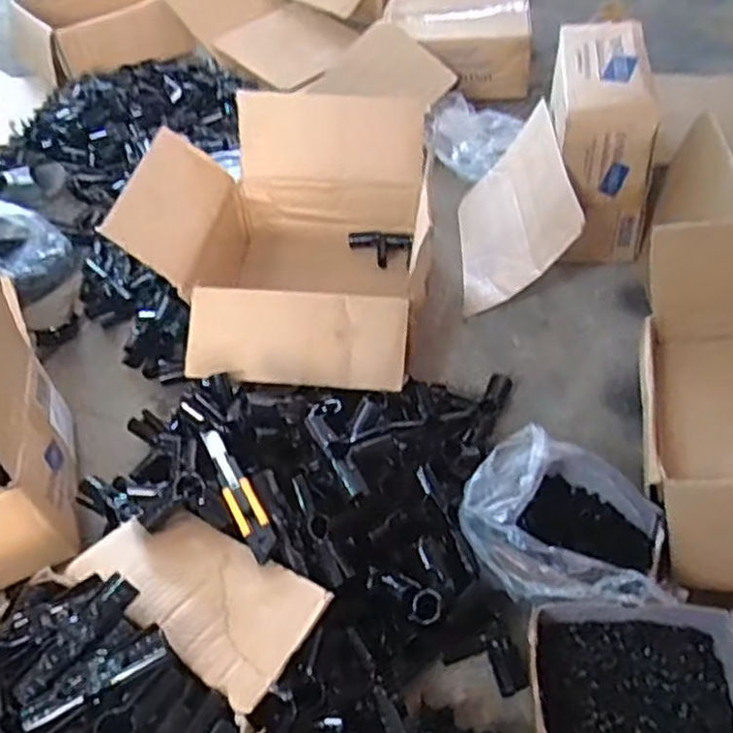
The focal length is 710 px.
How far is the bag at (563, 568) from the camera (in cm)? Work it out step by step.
Edges: (458, 517), (662, 517)
True span: about 23.9 cm
Span in pixels = 662 - 458 = 204 px
Depth = focal length * true span / span in pixels = 710 * 23.9 / 204 = 83.2 cm
